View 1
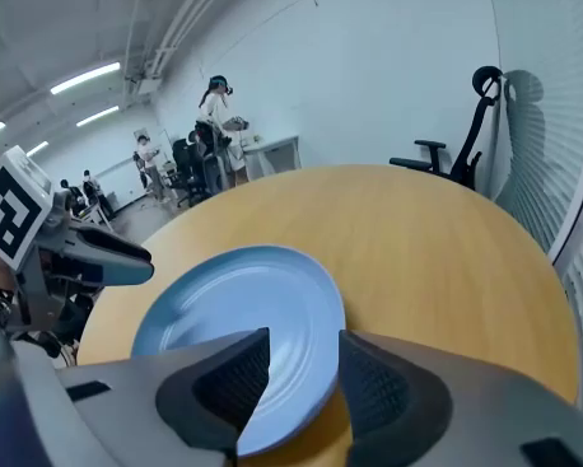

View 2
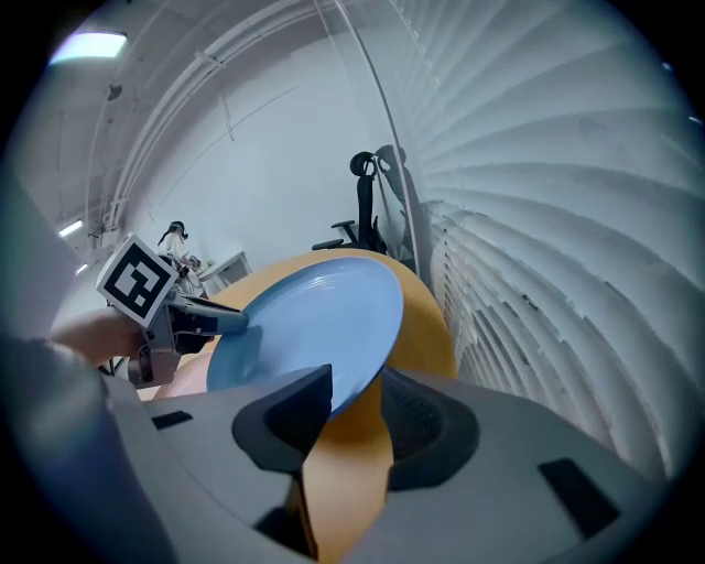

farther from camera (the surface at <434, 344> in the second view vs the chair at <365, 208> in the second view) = The chair at <365, 208> in the second view.
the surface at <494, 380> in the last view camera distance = 126 millimeters.
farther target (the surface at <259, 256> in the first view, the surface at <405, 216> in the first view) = The surface at <405, 216> in the first view.
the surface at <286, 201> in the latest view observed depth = 1615 millimeters.
